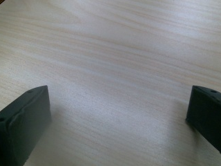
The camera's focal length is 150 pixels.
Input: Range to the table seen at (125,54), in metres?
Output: It's about 0.126 metres away.
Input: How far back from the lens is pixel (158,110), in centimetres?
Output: Roughly 10.6 centimetres from the viewpoint.
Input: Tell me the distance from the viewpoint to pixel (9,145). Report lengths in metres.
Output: About 0.051 metres.
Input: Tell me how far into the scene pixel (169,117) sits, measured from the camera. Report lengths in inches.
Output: It's about 4.1 inches away.
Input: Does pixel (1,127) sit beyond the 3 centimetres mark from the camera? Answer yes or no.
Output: Yes.
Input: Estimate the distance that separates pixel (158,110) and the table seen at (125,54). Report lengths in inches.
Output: Around 2.0 inches.
